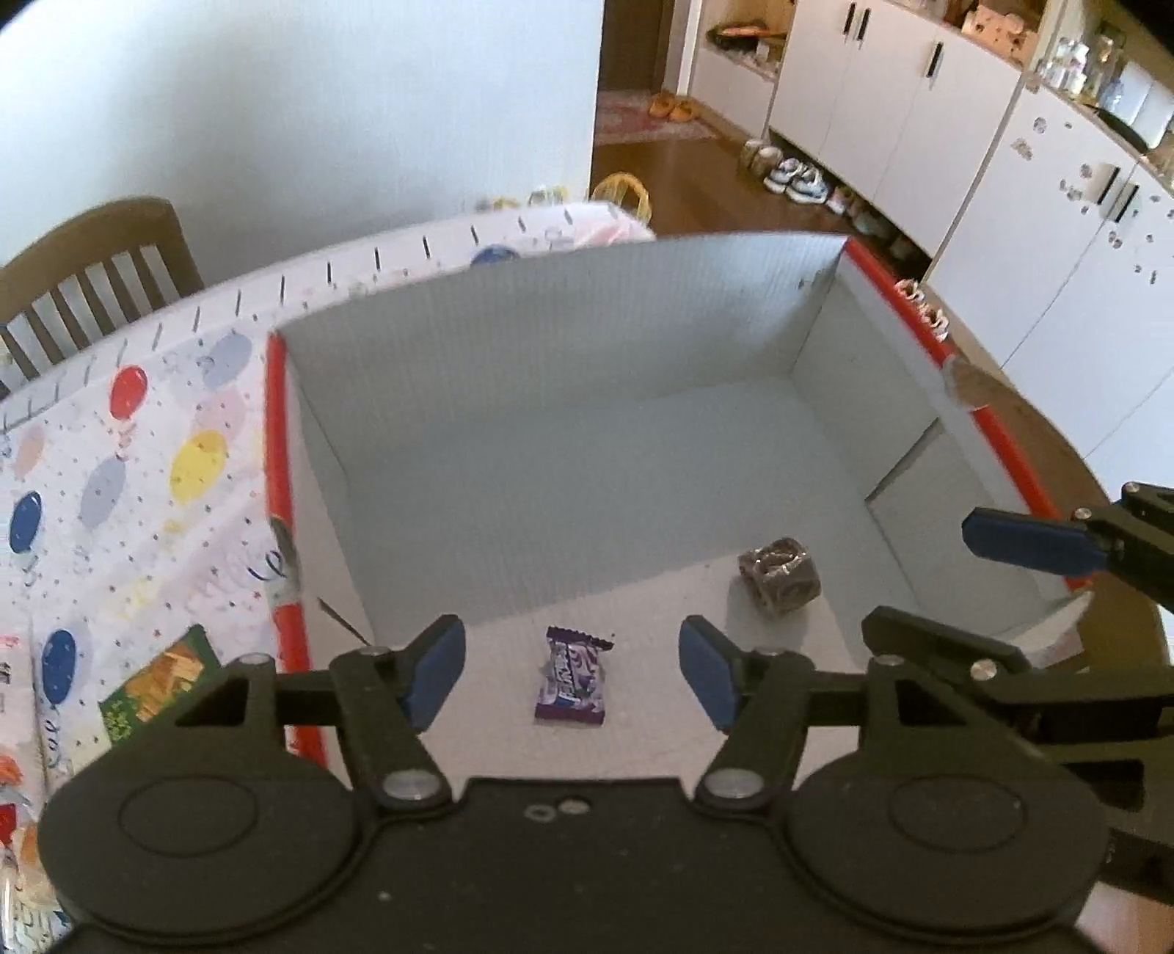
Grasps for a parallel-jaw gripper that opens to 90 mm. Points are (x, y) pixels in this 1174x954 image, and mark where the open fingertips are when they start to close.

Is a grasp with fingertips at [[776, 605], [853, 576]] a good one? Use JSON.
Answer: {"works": false, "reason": "finger_hits_object"}

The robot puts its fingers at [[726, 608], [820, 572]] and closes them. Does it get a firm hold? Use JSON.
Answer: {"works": true}

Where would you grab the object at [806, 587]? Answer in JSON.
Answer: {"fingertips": [[716, 622], [821, 548]]}

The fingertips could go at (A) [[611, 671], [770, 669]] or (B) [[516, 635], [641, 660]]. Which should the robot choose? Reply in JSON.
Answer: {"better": "B", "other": "misses"}

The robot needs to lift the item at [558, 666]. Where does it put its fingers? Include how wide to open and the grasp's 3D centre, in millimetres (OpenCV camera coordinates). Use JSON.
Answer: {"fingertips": [[528, 634], [630, 669]], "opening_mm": 47, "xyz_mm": [0, 65, 230]}

